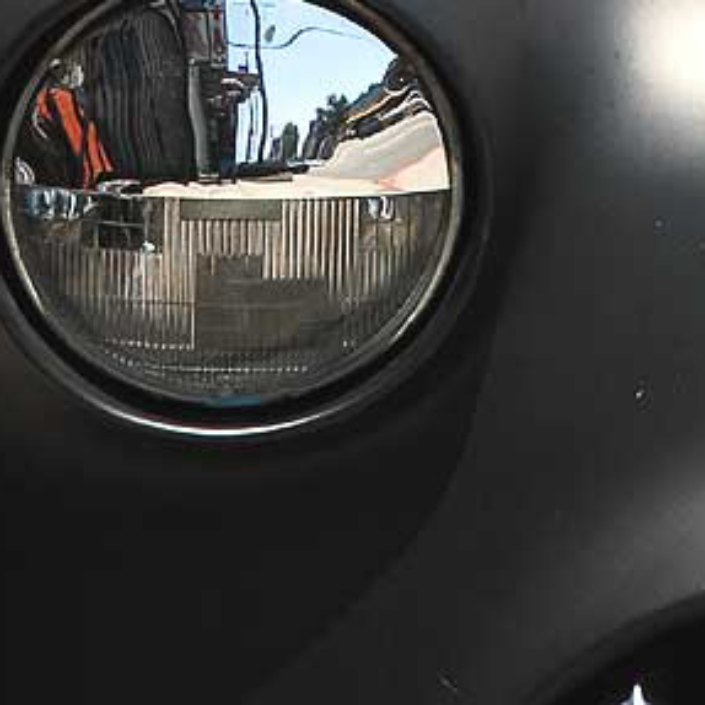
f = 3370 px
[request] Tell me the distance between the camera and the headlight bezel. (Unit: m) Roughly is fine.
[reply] 1.3
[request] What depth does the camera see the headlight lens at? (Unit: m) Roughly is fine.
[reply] 1.2
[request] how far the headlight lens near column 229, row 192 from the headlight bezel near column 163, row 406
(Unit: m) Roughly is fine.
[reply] 0.1
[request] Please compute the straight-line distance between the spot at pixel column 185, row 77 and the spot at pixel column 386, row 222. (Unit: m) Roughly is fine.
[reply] 0.1
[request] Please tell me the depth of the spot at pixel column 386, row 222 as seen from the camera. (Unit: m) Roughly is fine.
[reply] 1.3
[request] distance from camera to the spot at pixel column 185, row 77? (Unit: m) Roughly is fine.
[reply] 1.2
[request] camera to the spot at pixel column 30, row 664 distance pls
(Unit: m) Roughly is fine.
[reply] 1.3
